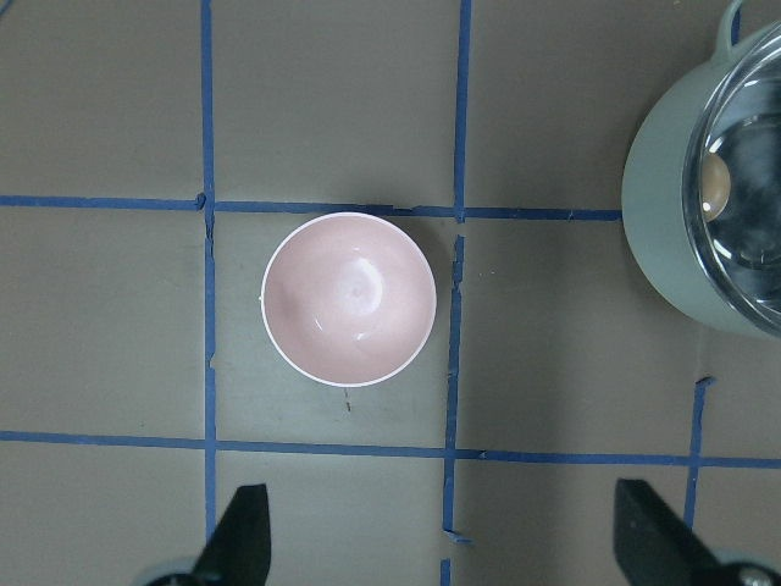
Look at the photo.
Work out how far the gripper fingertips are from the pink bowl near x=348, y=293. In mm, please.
About 386 mm.
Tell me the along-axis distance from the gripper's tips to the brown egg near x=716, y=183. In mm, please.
About 325 mm.
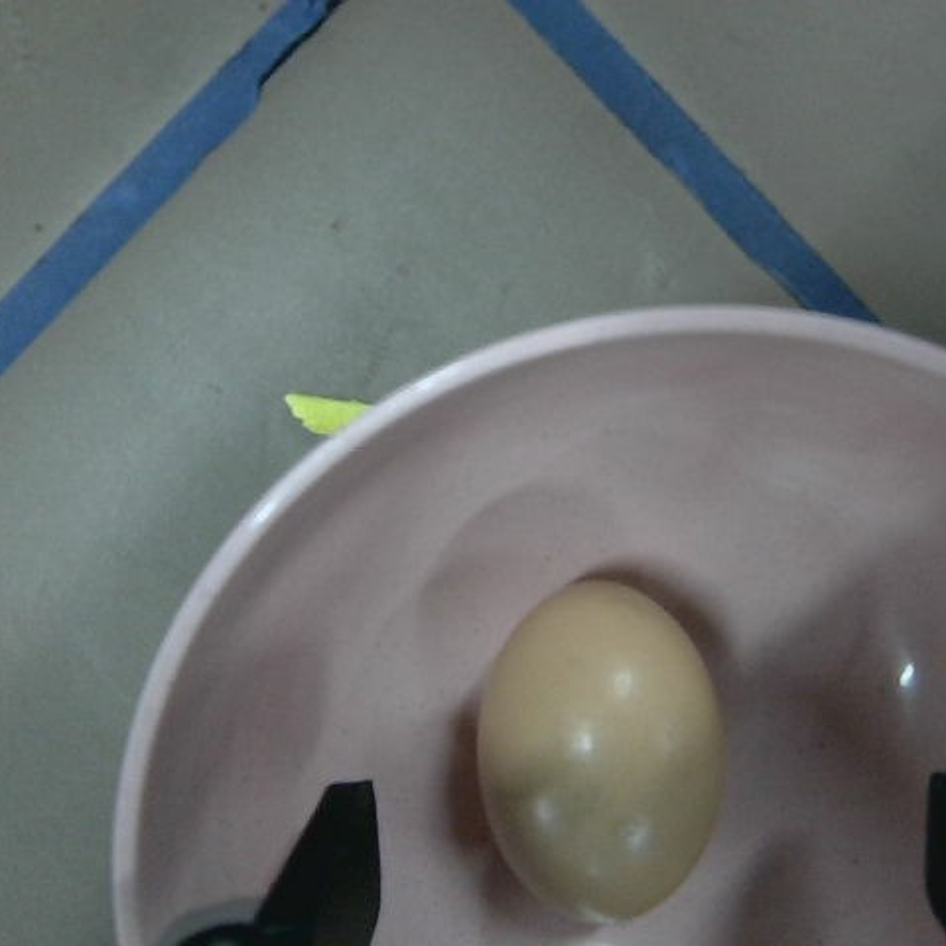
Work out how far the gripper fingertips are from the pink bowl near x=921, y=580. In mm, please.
About 62 mm.
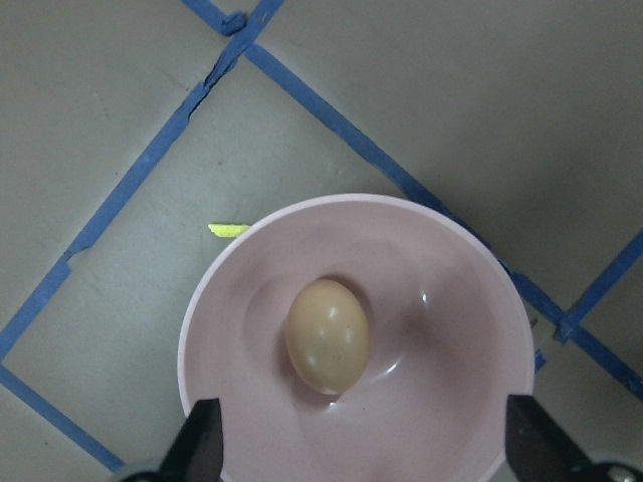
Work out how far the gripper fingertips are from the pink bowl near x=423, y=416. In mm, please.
About 88 mm.
